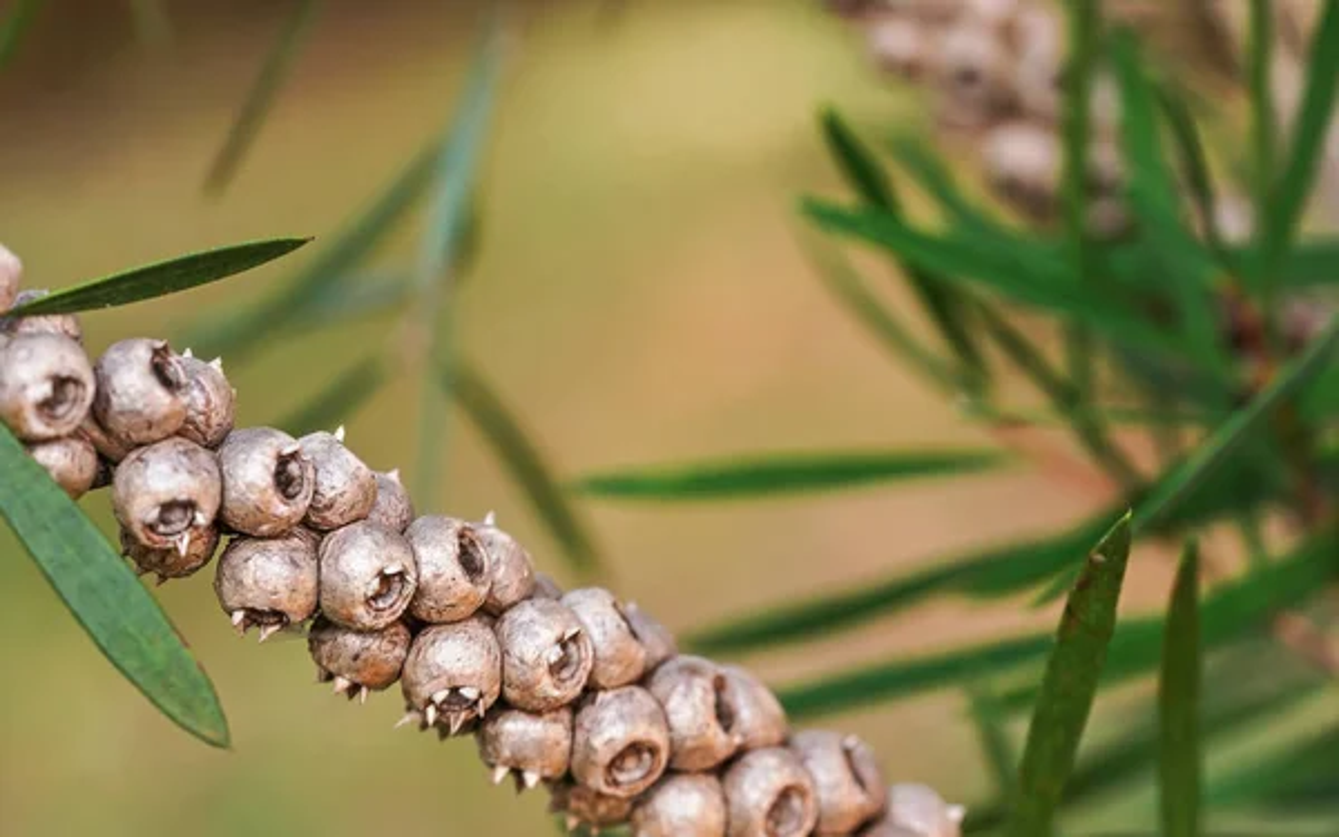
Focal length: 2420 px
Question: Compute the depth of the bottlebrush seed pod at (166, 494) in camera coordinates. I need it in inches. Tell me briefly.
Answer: That's 5.3 inches.

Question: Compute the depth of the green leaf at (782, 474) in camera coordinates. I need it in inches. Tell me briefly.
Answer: That's 8.5 inches.

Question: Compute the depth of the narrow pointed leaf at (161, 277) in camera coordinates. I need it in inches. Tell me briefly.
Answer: That's 5.3 inches.

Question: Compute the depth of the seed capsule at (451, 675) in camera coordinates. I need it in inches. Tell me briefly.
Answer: That's 5.7 inches.

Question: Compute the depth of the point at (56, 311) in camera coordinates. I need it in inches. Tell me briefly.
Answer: That's 5.3 inches.

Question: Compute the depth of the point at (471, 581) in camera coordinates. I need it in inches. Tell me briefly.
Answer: That's 5.7 inches.

